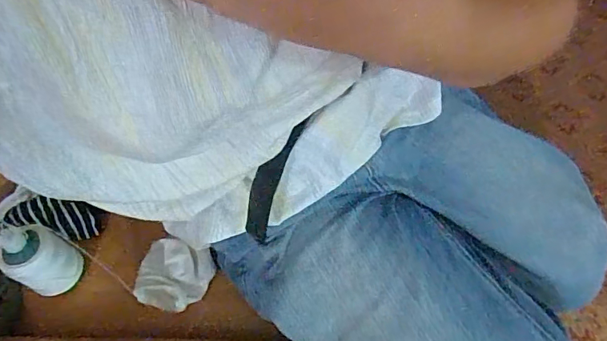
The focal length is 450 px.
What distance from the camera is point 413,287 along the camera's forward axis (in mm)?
458

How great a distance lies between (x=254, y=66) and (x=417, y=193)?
31.0cm

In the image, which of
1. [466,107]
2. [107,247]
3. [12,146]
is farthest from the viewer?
[107,247]

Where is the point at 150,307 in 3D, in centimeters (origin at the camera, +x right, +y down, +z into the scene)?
(-19.4, 17.4, 57.3)

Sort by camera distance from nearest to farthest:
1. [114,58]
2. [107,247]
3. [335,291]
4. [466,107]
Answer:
[114,58] < [335,291] < [466,107] < [107,247]

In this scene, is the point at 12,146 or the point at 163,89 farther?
the point at 12,146

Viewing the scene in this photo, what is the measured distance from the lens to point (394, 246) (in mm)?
477

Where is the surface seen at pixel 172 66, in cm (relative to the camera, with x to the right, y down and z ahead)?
(-7.2, -5.7, 24.8)

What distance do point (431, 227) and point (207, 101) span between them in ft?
1.08

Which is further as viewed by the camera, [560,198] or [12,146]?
[560,198]

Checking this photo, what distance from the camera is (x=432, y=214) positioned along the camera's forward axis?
0.51 meters

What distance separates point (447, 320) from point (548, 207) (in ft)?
0.74

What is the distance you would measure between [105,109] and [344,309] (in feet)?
1.01

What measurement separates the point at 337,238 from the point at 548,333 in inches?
9.46

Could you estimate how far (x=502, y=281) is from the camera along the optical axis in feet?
1.62

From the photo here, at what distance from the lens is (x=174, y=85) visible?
0.25 meters

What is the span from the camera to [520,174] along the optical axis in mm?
557

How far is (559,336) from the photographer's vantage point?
47.7 centimetres

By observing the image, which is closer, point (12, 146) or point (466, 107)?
point (12, 146)

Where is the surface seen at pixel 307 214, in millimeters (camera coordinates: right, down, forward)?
(5, 47, 489)

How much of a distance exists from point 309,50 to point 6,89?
176mm

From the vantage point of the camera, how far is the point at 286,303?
470mm

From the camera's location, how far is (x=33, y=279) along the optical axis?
0.54 meters
